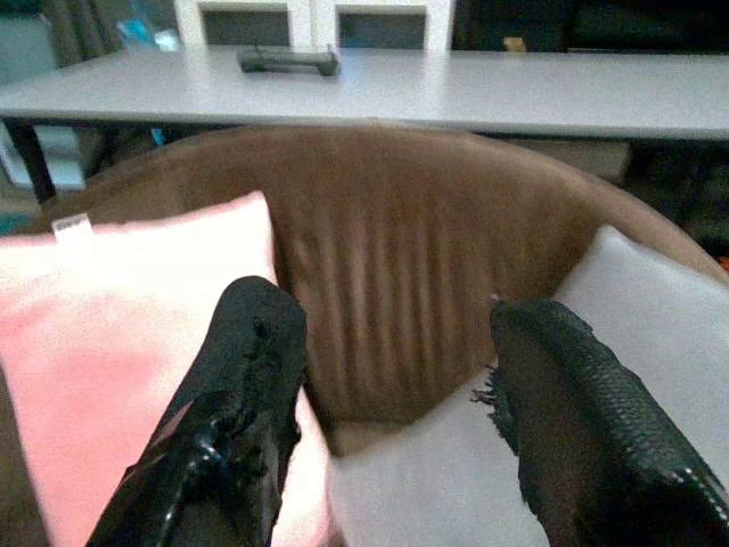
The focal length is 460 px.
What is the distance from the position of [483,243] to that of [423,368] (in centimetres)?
18.2

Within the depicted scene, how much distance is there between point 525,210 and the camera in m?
0.567

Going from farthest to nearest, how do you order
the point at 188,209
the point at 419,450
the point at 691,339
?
the point at 188,209, the point at 419,450, the point at 691,339

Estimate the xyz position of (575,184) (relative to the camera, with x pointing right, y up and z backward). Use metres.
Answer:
(0.262, 0.105, -0.575)

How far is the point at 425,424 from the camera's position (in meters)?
0.475

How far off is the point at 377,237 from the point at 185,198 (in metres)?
0.242

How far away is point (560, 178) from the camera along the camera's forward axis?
0.579m

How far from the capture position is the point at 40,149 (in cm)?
84.3

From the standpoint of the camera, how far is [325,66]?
953mm

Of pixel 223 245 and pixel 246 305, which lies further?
pixel 223 245

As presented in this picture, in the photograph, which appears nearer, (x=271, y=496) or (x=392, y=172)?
(x=271, y=496)

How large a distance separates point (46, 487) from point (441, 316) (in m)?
0.438

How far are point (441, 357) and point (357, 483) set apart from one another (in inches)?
7.74

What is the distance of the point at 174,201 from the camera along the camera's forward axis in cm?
56.4

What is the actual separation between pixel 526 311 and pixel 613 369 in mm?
21

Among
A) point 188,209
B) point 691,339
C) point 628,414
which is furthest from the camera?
point 188,209

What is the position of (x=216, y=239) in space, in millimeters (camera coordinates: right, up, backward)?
(-154, 30, -487)

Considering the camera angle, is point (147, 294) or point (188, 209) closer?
point (147, 294)

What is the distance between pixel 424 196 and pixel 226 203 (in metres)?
0.249

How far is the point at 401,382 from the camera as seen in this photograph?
626 millimetres

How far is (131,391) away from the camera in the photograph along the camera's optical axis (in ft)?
1.337

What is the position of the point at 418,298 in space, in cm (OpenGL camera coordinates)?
(6.9, -3.7, -59.7)

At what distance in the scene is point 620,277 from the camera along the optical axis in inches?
17.17
